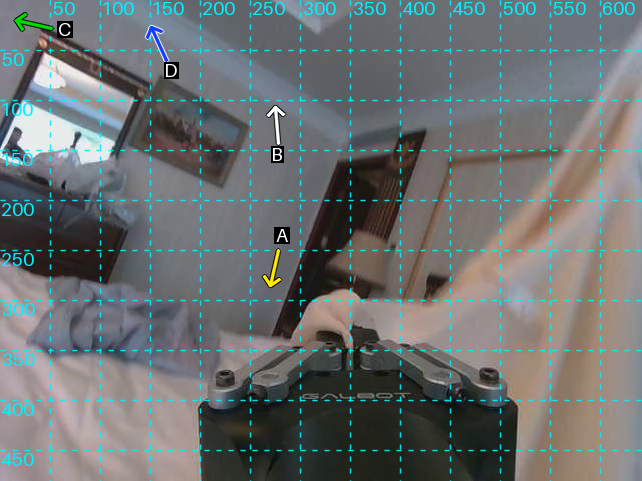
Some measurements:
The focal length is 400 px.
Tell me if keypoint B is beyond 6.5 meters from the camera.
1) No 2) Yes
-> 1) No
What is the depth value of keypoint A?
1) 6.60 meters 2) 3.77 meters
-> 2) 3.77 meters
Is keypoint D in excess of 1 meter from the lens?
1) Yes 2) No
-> 1) Yes
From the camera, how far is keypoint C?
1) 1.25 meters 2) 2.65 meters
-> 2) 2.65 meters
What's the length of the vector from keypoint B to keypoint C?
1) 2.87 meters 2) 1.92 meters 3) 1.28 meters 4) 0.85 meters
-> 2) 1.92 meters
